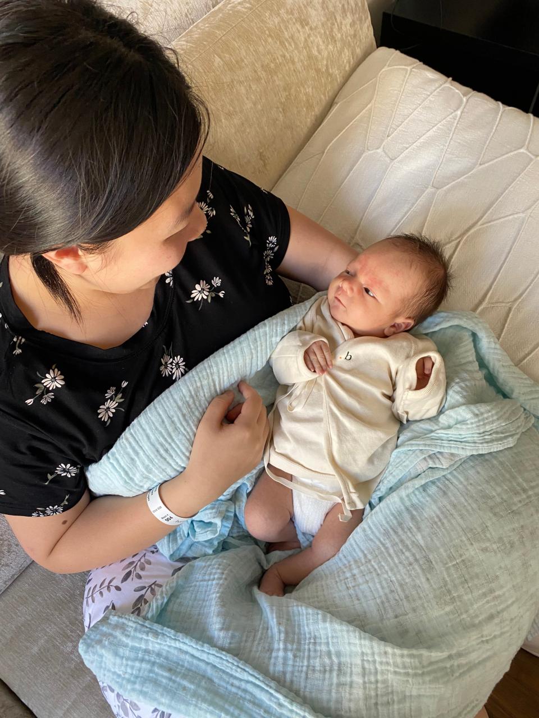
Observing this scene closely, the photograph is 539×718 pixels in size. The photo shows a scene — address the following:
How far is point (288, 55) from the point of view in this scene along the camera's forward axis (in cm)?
130

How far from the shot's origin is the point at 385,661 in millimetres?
758

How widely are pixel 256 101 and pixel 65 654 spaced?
129 centimetres

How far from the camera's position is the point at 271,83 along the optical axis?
1.27 m

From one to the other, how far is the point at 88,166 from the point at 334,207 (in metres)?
0.87

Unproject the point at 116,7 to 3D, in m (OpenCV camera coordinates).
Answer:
(-0.29, -0.66, 0.98)

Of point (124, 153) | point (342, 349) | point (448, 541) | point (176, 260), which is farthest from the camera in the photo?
point (342, 349)

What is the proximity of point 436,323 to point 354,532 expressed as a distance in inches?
17.6

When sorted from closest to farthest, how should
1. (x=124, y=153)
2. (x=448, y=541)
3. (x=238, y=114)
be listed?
(x=124, y=153)
(x=448, y=541)
(x=238, y=114)

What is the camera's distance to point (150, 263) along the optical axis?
0.70 m

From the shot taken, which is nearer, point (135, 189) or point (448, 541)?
point (135, 189)

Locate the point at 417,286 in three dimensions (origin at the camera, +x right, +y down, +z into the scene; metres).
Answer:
(0.29, -0.14, 1.03)

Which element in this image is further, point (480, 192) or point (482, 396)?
point (480, 192)

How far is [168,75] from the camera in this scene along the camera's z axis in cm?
58

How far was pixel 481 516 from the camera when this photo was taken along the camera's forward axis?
2.85 ft

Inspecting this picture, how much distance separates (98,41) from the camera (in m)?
0.53

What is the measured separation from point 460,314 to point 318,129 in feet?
2.30

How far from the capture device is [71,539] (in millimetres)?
869

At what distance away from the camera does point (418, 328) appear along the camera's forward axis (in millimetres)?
1114

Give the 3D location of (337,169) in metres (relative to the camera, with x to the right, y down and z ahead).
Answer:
(0.17, -0.48, 1.34)

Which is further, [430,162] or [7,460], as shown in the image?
[430,162]

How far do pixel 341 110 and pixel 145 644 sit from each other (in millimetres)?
1324

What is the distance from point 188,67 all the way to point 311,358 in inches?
27.0
